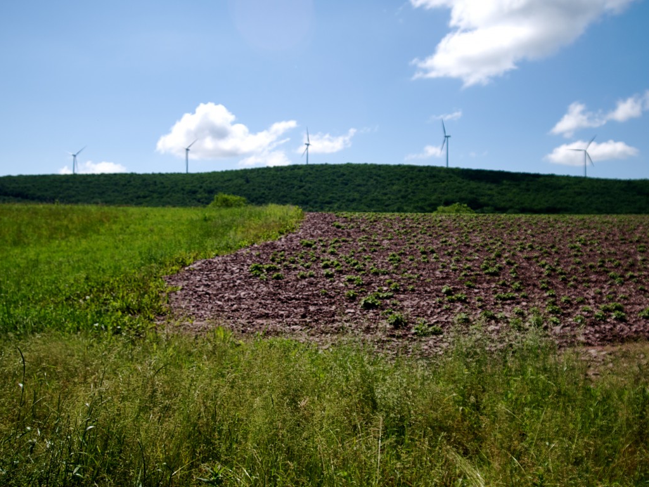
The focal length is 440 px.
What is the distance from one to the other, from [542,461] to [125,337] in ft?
23.6

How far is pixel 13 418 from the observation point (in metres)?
4.35

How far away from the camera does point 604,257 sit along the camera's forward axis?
16.1 m

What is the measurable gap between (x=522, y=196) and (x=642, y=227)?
1414 inches

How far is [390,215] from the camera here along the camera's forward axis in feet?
88.4

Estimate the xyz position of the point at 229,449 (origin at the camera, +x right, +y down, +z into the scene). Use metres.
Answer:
(-0.80, 1.74, 3.79)

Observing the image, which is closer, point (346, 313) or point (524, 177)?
point (346, 313)

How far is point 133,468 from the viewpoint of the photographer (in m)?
3.37

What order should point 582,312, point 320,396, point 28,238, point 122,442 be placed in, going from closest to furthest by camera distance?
point 122,442 → point 320,396 → point 582,312 → point 28,238

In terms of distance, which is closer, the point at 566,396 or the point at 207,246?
the point at 566,396

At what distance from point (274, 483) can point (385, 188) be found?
6034cm

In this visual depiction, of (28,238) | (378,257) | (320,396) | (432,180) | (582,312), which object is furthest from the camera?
(432,180)

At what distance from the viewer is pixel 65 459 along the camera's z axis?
125 inches

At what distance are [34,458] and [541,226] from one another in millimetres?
24394

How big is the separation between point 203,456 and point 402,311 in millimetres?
7670

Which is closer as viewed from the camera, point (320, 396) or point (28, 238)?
point (320, 396)

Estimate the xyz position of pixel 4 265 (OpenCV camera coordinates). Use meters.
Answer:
(-11.43, 0.79, 16.78)

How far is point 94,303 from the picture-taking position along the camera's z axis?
1142 cm

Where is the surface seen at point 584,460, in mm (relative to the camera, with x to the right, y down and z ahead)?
(2208, 1842, 3548)

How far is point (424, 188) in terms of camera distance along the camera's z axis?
60.5 m

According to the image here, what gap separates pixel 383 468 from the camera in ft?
11.3

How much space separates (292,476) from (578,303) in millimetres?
10514

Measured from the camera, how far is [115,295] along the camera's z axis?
40.0ft
